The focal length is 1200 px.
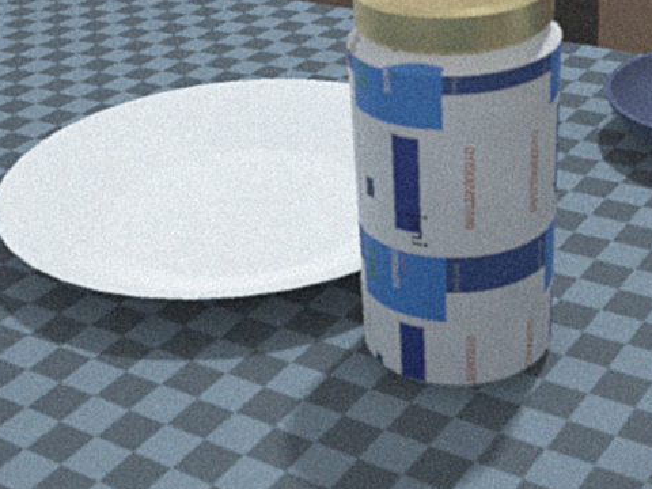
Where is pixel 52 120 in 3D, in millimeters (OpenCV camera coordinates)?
(-157, -71, 694)

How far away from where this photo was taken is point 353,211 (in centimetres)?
56.4

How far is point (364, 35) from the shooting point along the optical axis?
395 mm

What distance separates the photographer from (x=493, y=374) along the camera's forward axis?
0.437 metres

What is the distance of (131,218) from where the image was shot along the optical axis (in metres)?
0.574

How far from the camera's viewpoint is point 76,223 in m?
0.563

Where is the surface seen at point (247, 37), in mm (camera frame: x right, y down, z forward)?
(-51, -135, 792)

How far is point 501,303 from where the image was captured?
0.423 metres

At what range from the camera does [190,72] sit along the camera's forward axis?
2.442ft

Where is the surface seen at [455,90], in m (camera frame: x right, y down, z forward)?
(0.041, -0.049, 0.381)

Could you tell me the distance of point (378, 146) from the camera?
404mm

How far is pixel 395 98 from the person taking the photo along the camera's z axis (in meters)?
0.390
